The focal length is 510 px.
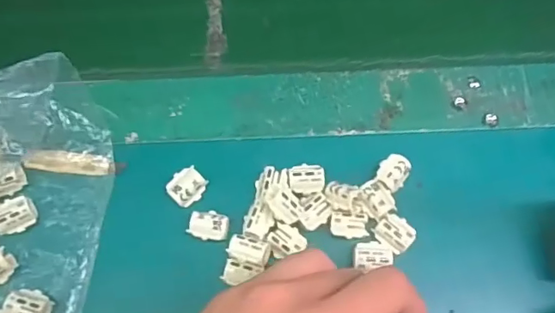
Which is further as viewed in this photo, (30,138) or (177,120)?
(177,120)

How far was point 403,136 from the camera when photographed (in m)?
0.333

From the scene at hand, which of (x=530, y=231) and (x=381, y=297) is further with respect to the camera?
(x=530, y=231)

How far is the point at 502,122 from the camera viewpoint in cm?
33.6

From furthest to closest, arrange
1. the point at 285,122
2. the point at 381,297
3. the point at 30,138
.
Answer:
the point at 285,122, the point at 30,138, the point at 381,297

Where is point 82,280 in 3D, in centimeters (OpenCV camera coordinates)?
(-11.0, 7.0, 28.7)

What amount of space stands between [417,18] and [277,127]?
162mm

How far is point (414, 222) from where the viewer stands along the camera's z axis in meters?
0.311

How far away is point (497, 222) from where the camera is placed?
31.1cm

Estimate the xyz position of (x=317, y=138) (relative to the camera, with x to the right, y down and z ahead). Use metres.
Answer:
(0.026, -0.012, 0.333)

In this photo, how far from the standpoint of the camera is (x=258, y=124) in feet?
1.101

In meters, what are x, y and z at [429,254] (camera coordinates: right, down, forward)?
(0.091, 0.058, 0.304)

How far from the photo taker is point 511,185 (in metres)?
0.319

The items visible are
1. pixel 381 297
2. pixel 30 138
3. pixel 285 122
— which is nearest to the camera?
pixel 381 297

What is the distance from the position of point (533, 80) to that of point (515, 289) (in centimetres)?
14.2

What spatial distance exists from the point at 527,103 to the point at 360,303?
210mm

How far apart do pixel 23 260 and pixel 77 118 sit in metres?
0.089

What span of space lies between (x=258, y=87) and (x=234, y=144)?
1.80 inches

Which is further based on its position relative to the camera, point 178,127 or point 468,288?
point 178,127

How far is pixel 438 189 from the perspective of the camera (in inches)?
12.52

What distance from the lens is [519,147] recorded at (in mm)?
329

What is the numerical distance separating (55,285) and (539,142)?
312mm

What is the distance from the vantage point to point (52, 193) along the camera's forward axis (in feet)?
1.033
